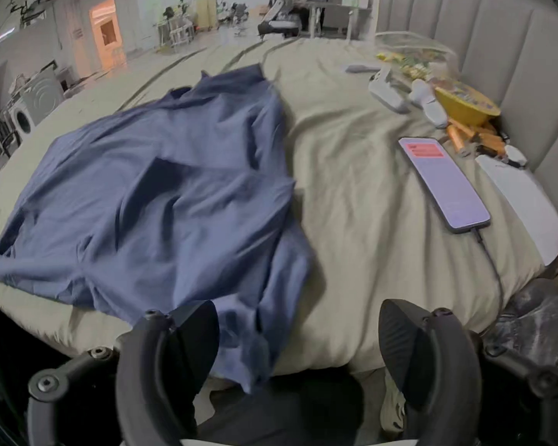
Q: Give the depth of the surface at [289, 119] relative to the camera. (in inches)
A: 12.1 inches
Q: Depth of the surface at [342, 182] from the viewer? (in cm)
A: 23.0 centimeters
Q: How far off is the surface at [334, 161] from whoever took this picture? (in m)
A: 0.249 meters
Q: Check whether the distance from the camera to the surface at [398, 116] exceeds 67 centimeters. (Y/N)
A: N
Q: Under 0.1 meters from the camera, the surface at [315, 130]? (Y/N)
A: N
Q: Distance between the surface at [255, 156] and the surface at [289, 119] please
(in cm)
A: 10.2 centimeters
